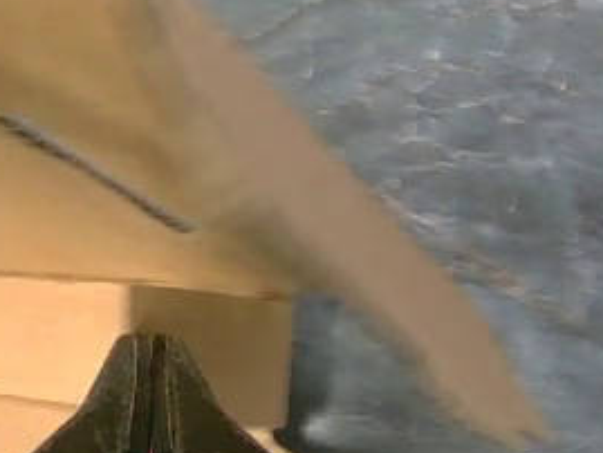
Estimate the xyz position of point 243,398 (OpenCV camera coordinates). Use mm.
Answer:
(-12, 36, 182)

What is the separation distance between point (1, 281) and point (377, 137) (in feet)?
0.31

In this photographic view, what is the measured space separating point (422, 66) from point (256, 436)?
0.284 feet

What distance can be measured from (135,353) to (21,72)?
0.07 m

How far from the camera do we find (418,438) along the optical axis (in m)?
0.18

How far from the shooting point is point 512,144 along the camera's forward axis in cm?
18.5

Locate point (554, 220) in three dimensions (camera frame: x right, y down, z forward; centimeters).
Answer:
(4.9, -0.1, 18.1)

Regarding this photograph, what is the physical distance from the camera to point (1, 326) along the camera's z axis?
0.663ft

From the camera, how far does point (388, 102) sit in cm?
19.4

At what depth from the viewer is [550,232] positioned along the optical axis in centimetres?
18.1

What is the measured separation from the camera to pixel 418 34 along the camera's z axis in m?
0.20

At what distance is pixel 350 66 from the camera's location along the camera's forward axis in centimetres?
19.8

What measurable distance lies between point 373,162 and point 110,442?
111 millimetres

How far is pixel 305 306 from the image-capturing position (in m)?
0.19

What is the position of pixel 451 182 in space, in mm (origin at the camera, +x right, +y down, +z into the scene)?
(30, -9, 188)

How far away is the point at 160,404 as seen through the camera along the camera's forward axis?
112 mm
